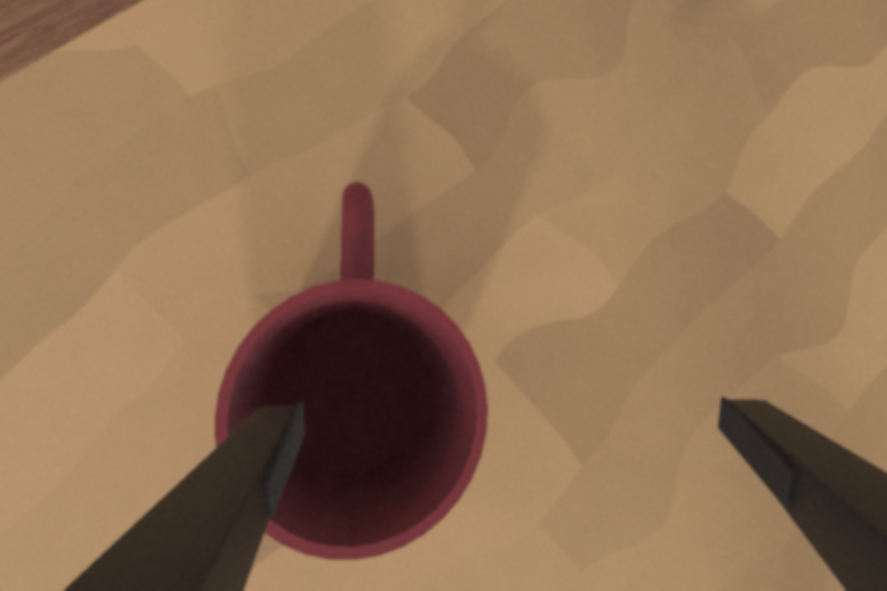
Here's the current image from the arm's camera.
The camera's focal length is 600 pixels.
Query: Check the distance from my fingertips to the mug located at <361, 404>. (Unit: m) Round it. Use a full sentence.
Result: From the fingertips, the distance to the mug located at <361, 404> comes to 0.13 m.
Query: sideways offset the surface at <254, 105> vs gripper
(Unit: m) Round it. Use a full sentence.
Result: The left-right offset of the surface at <254, 105> with respect to the end effector is 0.09 m left.
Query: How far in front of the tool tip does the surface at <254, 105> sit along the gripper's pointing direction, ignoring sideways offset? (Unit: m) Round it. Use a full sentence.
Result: To be level with the surface at <254, 105>, the gripper must still advance 0.15 m.
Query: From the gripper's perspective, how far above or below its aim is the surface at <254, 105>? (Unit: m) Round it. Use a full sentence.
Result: The TCP, moving up or down in the tool frame to center on the surface at <254, 105>, needs to go 0.06 m up.
